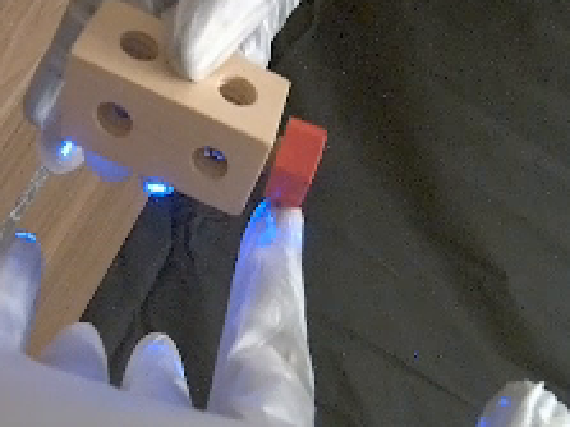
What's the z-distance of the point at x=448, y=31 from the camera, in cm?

Approx. 94.2 cm

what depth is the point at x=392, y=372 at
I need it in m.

Approx. 0.673 m

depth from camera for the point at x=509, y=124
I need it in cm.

Approx. 89.3 cm

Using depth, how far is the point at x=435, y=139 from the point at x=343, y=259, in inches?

Approx. 9.1 in

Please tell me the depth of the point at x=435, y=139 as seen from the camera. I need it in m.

Approx. 0.845 m

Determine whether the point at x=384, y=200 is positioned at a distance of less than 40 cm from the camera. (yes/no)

No

